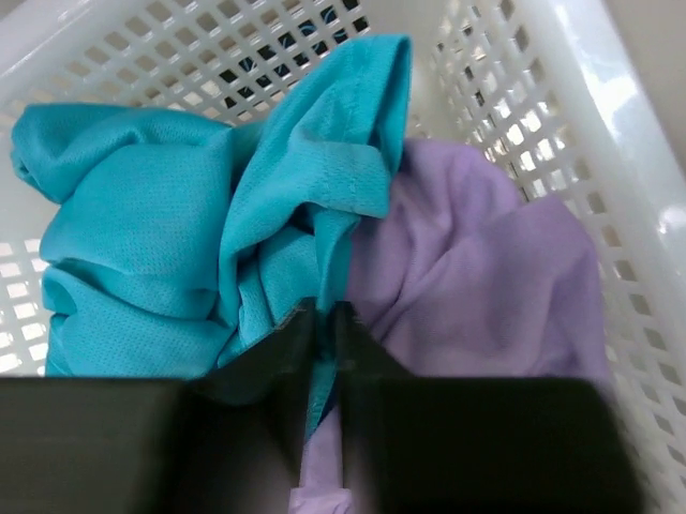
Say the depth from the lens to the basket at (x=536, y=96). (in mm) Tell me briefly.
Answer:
It's 121 millimetres away.
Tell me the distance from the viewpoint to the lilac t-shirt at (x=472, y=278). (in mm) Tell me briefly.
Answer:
Looks like 138 millimetres.
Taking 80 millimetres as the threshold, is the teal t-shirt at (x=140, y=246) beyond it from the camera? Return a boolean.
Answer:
true
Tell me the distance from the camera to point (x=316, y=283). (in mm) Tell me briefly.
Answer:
The depth is 148 millimetres.
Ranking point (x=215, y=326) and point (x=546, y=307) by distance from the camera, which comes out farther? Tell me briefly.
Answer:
point (x=215, y=326)
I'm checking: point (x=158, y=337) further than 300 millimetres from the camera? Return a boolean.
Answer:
false
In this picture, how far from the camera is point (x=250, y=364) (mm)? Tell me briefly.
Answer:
About 88 millimetres from the camera.
